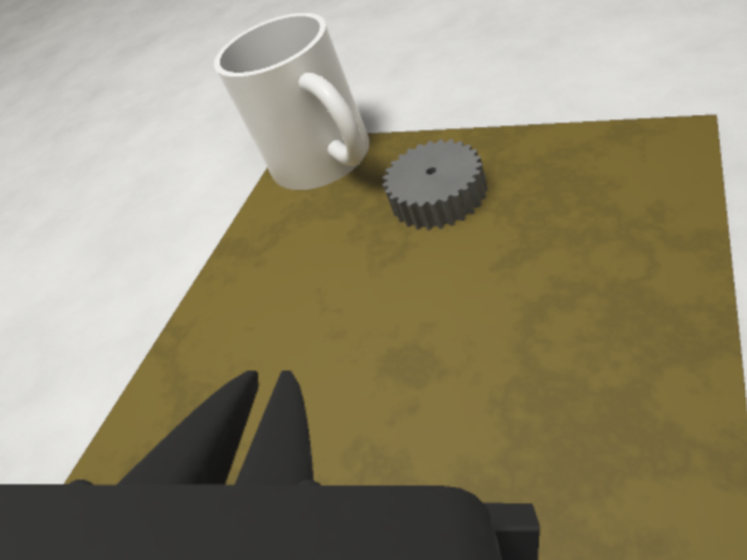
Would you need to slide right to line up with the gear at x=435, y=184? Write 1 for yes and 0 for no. 1
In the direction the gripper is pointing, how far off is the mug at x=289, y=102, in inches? About 7.7 in.
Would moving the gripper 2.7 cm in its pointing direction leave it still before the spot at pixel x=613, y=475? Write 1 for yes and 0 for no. 1
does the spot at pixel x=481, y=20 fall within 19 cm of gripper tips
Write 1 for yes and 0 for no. 0
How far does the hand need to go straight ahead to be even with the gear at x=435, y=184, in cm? 16.8 cm.
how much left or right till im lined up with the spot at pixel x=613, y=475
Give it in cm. Roughly 10.3 cm right for the spot at pixel x=613, y=475.
